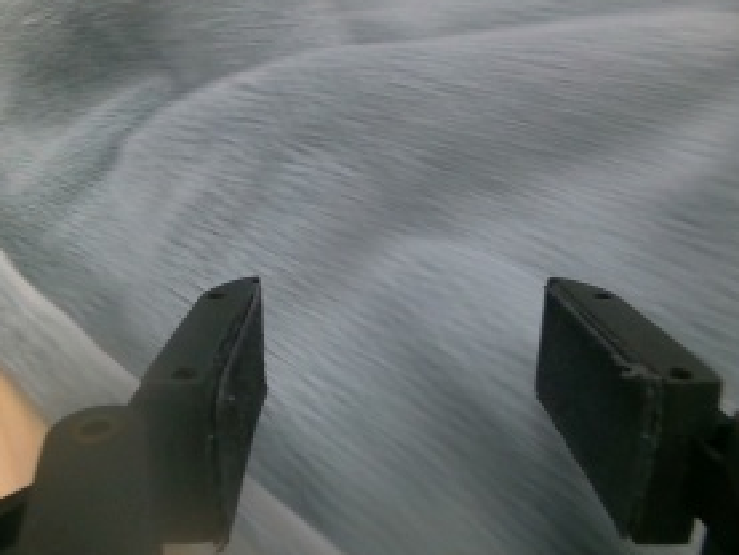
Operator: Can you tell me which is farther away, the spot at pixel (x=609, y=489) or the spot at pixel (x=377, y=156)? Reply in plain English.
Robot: The farther one is the spot at pixel (x=377, y=156).
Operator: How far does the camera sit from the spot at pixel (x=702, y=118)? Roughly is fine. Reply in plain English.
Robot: It's 17 cm away.
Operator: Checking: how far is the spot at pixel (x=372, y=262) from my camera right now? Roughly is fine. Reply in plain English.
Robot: It's roughly 16 cm from the lens.
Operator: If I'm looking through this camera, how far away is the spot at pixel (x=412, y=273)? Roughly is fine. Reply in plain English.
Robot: 16 cm from the camera.
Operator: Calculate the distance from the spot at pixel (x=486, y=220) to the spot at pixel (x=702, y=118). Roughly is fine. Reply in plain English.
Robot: Best guess: 7 cm.
